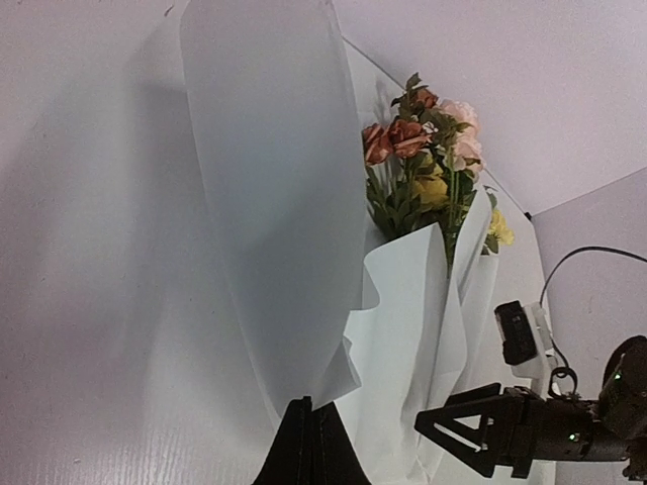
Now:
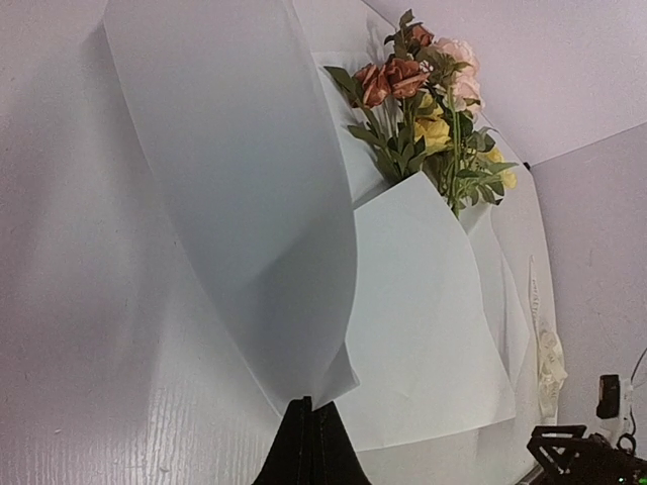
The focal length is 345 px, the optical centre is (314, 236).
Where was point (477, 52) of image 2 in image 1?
[479, 112]
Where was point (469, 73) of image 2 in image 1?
[470, 133]
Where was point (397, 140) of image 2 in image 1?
[395, 198]
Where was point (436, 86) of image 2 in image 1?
[437, 146]
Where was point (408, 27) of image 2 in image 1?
[414, 90]
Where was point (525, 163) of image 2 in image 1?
[526, 213]
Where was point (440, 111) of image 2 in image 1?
[439, 171]
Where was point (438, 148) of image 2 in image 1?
[434, 205]
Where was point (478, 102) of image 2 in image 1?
[478, 161]
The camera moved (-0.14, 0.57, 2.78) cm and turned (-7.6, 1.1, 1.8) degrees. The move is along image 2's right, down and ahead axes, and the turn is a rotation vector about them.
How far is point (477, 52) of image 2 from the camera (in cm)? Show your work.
Same point in image 1: (479, 112)
Lens distortion: too large to triangulate
Depth by eye ≈ 54.0 cm
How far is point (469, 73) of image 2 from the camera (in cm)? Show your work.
Same point in image 1: (470, 133)
Lens distortion: too large to triangulate
Depth by eye ≈ 37.3 cm
